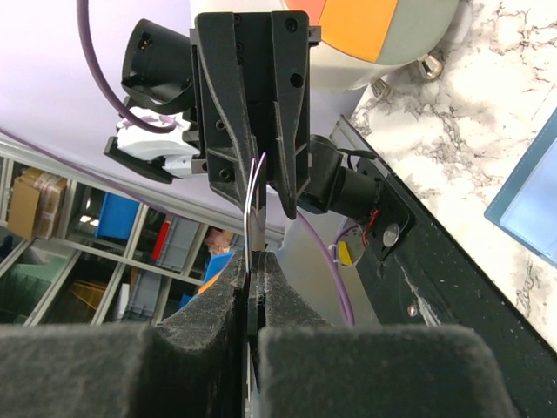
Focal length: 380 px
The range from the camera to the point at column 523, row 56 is 36 cm.
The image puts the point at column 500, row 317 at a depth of 29 cm.
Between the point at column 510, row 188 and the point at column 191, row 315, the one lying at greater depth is the point at column 510, row 188.
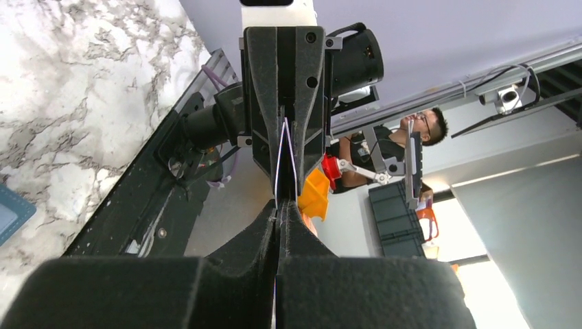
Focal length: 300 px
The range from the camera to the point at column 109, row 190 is 31 cm.
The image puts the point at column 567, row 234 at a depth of 236 cm.
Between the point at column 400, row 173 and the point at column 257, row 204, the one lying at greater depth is the point at column 400, row 173.
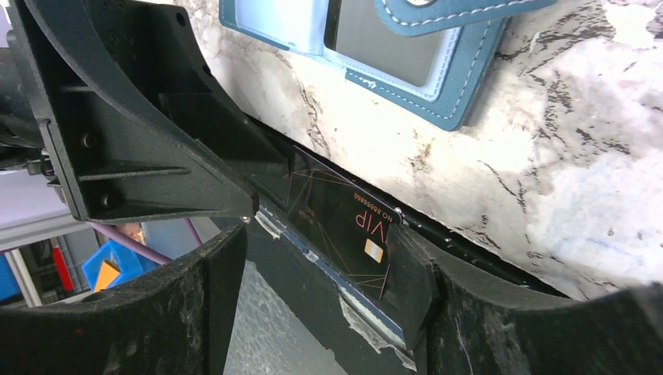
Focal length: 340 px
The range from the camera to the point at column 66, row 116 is 14 cm.
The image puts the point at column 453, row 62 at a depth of 10 cm.
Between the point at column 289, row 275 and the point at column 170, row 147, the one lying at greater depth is the point at column 289, row 275.
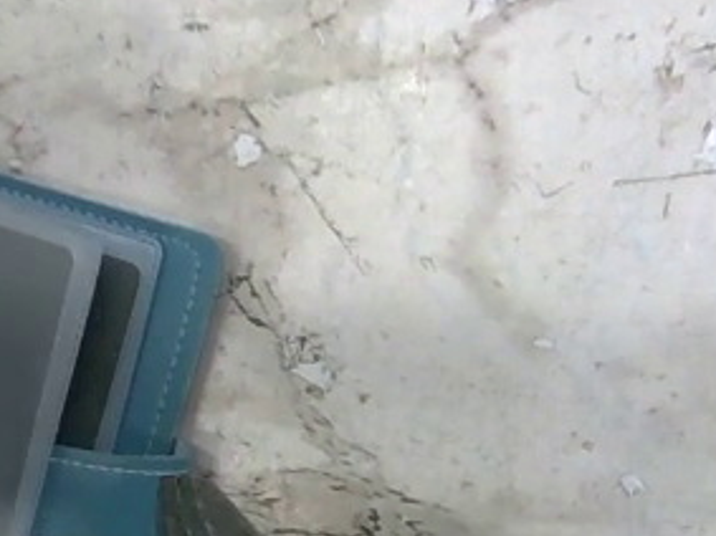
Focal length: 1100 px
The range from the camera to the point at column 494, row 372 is 21 cm.
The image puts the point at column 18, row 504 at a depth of 21 cm.
